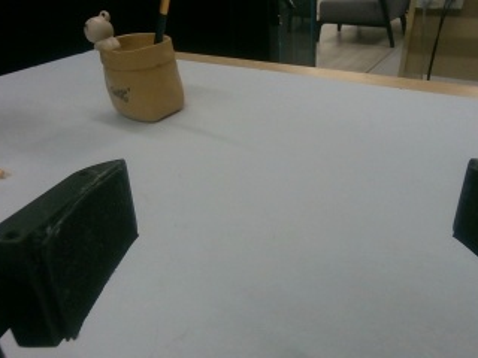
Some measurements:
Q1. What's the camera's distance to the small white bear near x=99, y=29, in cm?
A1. Approximately 32 cm.

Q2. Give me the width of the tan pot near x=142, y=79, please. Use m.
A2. Approximately 0.08 m.

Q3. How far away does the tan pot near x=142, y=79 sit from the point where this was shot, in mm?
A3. Approximately 326 mm.

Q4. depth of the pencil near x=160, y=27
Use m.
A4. Approximately 0.31 m.

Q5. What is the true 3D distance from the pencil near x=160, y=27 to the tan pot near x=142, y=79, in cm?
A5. Approximately 5 cm.

